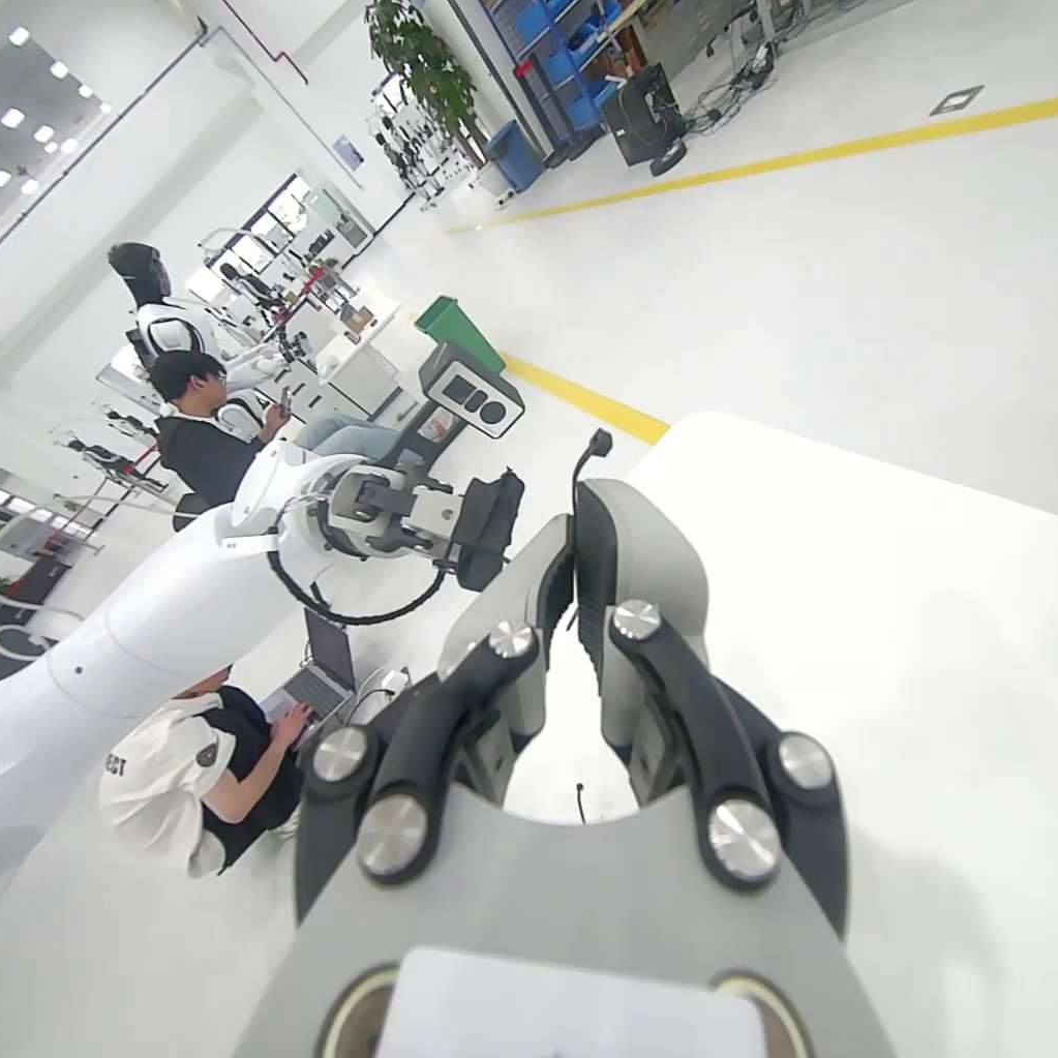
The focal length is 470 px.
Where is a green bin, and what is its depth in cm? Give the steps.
Pixel: (443, 323)
Edges: (428, 308), (504, 365)
Size in pixels = √((504 − 428)² + (365 − 308)²) = 95 px
Physical size ≈ 49.3 cm
Depth = focal length × physical size / size in pixels = 470 × 49.3 / 95 = 243.9 cm
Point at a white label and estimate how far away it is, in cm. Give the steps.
Pixel: (471, 1021)
Edges: (387, 1019), (759, 1019)
Size in pixels = 759 − 387 = 372 px
Physical size ≈ 3.6 cm
Depth = focal length × physical size / size in pixels = 470 × 3.6 / 372 = 4.5 cm
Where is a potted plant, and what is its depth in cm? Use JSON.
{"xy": [411, 50], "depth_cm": 394.2}
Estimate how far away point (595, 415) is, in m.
1.934
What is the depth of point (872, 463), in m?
0.411
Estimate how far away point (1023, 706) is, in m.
0.274
